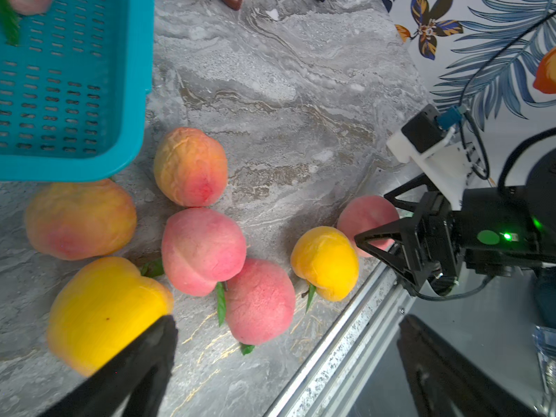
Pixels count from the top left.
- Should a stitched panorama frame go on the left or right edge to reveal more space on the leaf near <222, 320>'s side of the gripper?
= left
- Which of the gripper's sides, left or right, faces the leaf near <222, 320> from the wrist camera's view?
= left
